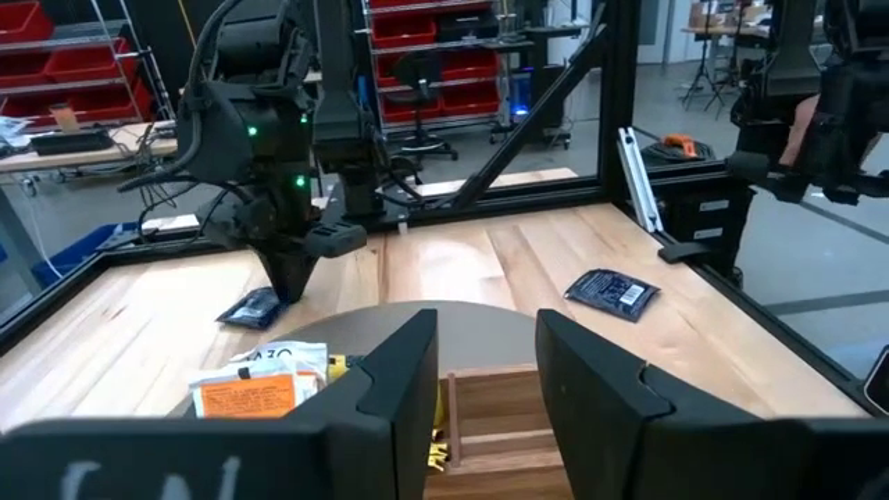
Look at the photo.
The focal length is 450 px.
Identify whether the orange sachet near column 257, row 396 is left or right of the gripper in the image.
Left, no doubt.
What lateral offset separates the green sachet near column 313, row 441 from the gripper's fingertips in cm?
I don't see any green sachet in this image.
